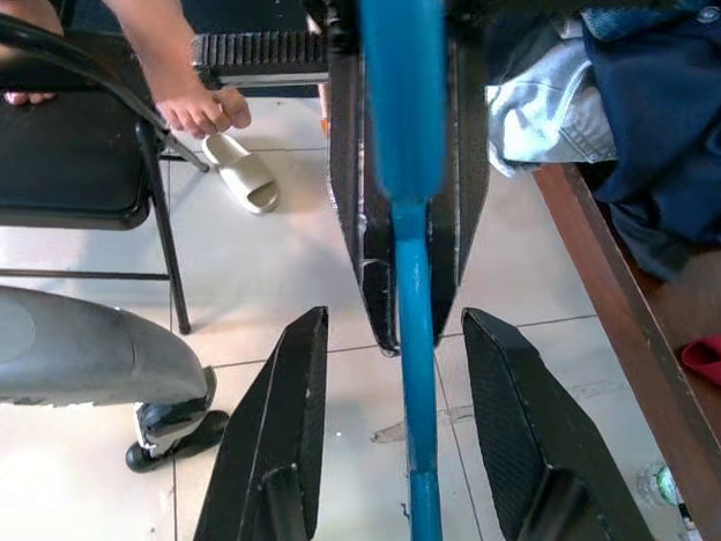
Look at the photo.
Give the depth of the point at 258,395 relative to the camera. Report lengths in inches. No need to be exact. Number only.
3

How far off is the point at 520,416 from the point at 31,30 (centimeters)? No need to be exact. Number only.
52

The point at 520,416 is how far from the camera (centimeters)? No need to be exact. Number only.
8

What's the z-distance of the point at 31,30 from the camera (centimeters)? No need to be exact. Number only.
41

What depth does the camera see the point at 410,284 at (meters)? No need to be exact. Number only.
0.09

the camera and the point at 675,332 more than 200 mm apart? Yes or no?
yes

